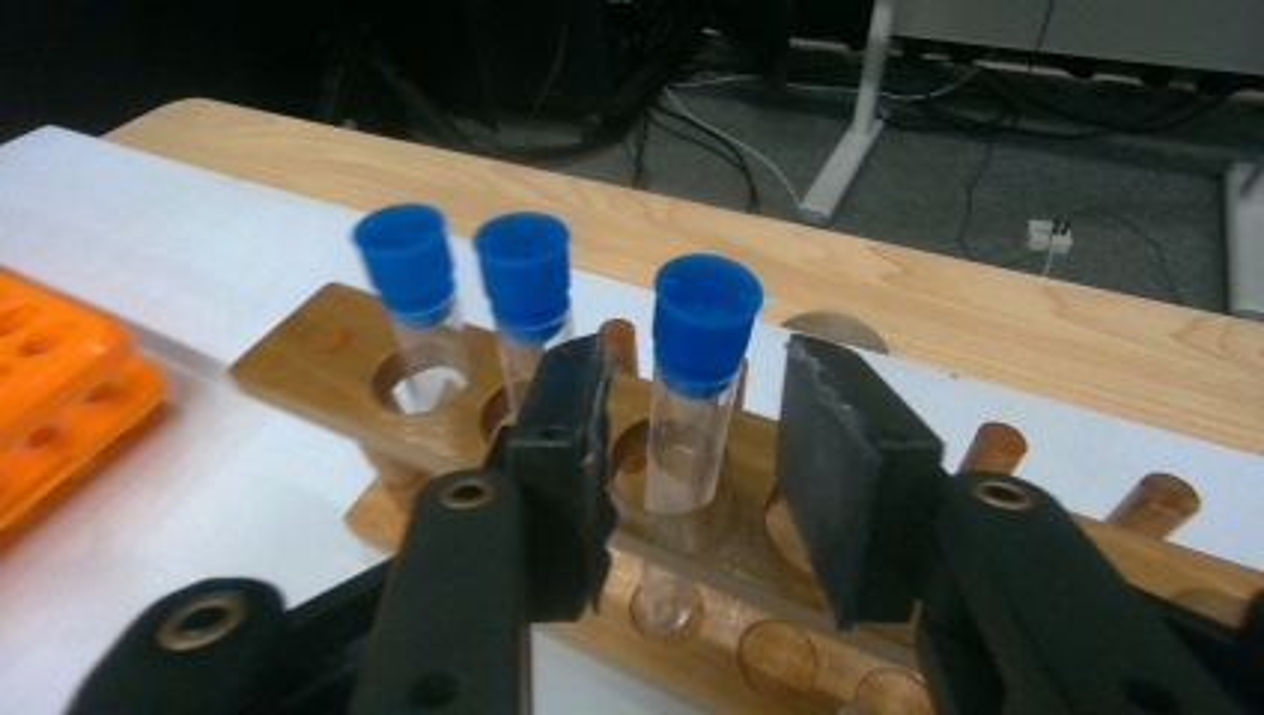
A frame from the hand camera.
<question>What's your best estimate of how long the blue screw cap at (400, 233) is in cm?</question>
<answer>2 cm</answer>
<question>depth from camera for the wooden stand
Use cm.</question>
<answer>16 cm</answer>
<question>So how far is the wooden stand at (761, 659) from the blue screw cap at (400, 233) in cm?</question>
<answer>13 cm</answer>
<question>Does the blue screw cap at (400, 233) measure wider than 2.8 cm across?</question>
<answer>no</answer>
